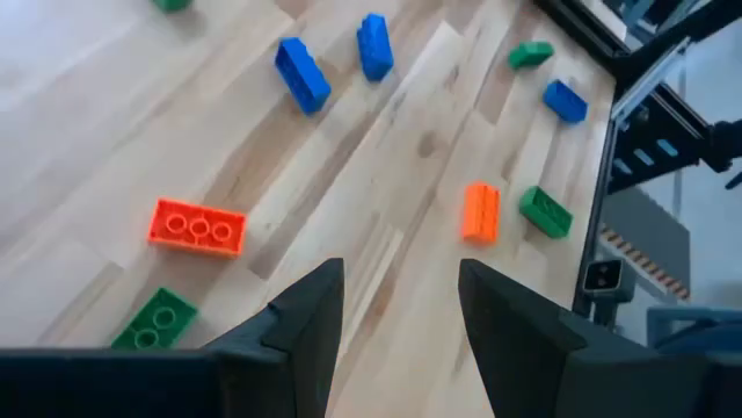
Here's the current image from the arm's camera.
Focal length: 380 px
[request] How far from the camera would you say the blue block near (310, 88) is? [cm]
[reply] That's 34.9cm.
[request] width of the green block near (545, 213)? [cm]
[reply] I'd say 3.8cm.
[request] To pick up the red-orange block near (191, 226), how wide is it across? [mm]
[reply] Somewhere near 34mm.
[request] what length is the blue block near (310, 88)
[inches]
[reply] Best guess, 2.8in.
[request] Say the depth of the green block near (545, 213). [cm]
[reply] Approximately 44.8cm.
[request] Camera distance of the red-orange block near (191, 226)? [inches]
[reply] Approximately 10.8in.
